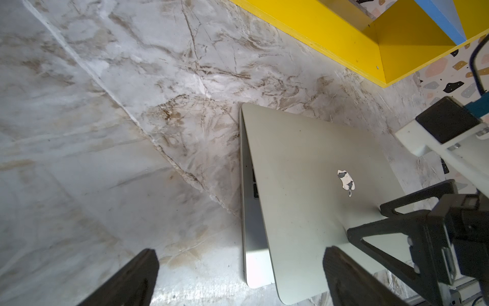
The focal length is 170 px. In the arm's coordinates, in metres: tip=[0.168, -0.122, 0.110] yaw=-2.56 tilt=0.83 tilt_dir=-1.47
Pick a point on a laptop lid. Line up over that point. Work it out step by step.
Laptop lid: at (304, 185)
Going straight down, the gripper lands at: (199, 232)
Error right in the picture ≈ 0.114 m
Error up in the picture ≈ 0.047 m
Picture right, in the arm's axes = (cos(yaw), sin(yaw)) = (cos(-2.56), sin(-2.56)) = (-0.836, -0.549)
Picture up, in the arm's axes = (-sin(yaw), cos(yaw)) = (0.549, -0.836)
Move = error right × picture right + error up × picture up = 0.114 × (-0.836, -0.549) + 0.047 × (0.549, -0.836) = (-0.070, -0.102) m
Target = tip + move = (0.168, -0.122) + (-0.070, -0.102) = (0.098, -0.224) m
Length of the move = √((-0.070)² + (-0.102)²) = 0.124 m
Lined up already (within 0.02 m)? 0.124 ≥ 0.02, so no
